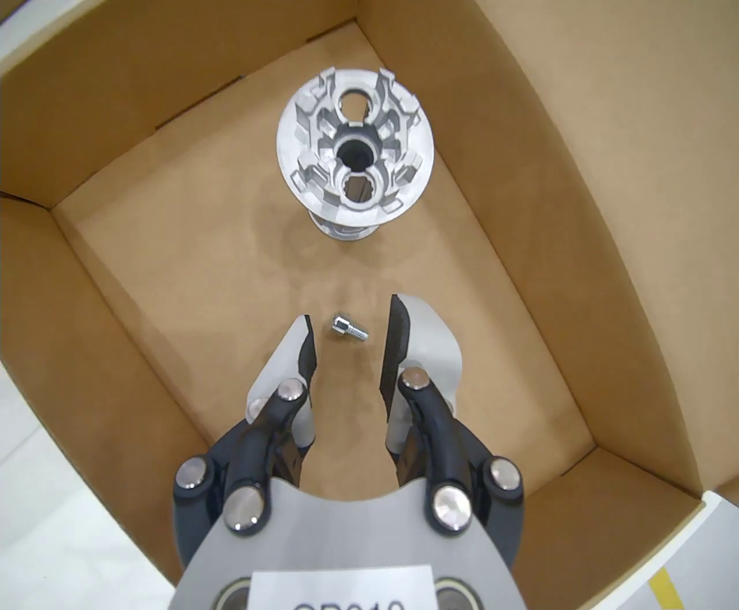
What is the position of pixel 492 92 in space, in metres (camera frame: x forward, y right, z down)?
(0.106, 0.049, -0.089)

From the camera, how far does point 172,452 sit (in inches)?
5.26

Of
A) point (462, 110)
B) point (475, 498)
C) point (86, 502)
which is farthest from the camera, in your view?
point (86, 502)

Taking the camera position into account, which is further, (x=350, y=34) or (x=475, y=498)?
(x=350, y=34)

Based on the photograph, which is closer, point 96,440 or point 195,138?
point 96,440

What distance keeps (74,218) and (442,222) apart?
0.206 m

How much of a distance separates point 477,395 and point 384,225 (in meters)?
0.115

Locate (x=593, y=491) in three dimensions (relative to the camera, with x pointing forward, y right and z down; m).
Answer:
(0.156, 0.129, 0.103)

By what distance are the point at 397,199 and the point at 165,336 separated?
5.68 inches

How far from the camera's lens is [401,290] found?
16.2 centimetres

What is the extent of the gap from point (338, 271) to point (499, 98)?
10.8 cm

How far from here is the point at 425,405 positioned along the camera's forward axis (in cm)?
8.1

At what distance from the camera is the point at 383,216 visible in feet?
0.327

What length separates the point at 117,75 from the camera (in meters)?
0.100

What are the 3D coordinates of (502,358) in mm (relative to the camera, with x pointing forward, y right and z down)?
(170, 81, 29)

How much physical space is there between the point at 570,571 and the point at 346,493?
12.1 cm

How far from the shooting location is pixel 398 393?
0.089 m

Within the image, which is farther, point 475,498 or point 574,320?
point 574,320

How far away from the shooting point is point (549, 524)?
155 millimetres

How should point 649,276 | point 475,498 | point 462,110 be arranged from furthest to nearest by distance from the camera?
point 462,110
point 649,276
point 475,498

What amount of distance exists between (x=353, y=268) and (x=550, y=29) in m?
0.127

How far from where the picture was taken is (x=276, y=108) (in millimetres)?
146

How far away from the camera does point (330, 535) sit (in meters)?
0.054
